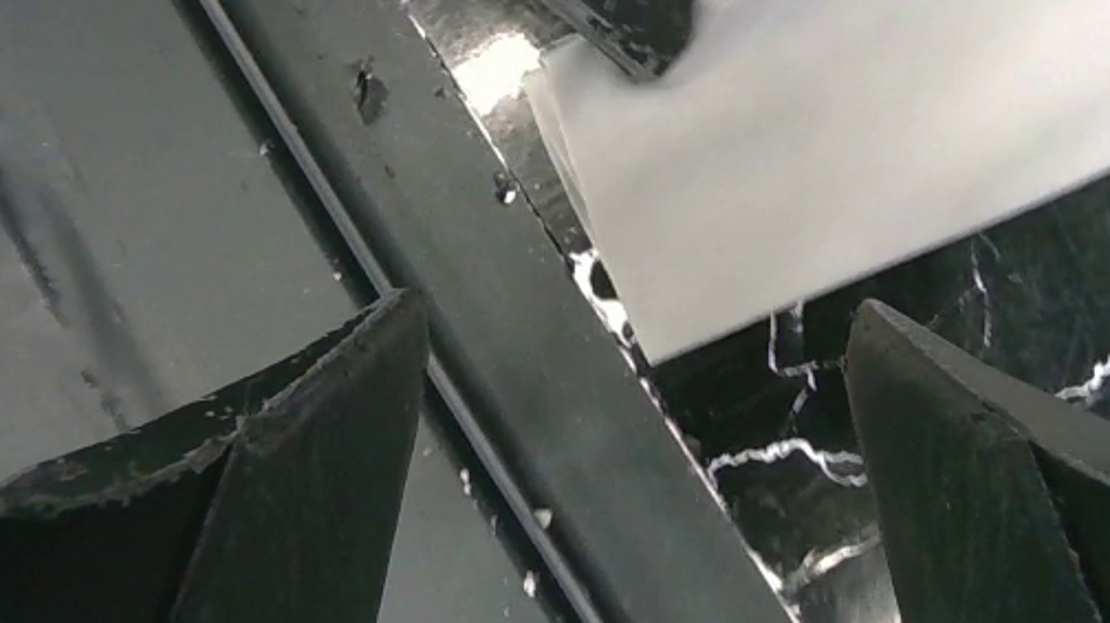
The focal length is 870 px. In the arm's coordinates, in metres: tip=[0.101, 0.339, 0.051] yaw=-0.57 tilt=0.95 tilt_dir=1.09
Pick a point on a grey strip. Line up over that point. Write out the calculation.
Grey strip: at (939, 91)
Where the gripper would land: (650, 312)
Gap right in the image ≈ 0.061 m
Gap up in the image ≈ 0.046 m
Image right, in the arm's axes = (cos(yaw), sin(yaw)) = (cos(-0.57), sin(-0.57)) = (0.842, -0.540)
Image up, in the arm's axes = (-sin(yaw), cos(yaw)) = (0.540, 0.842)
Move = gap right × image right + gap up × image up = 0.061 × (0.842, -0.540) + 0.046 × (0.540, 0.842) = (0.076, 0.006) m
New position = tip + move = (0.101, 0.339) + (0.076, 0.006) = (0.177, 0.345) m
Length of the move = √(0.076² + 0.006²) = 0.076 m
Lined up already (within 0.02 m)? 0.076 ≥ 0.02, so no
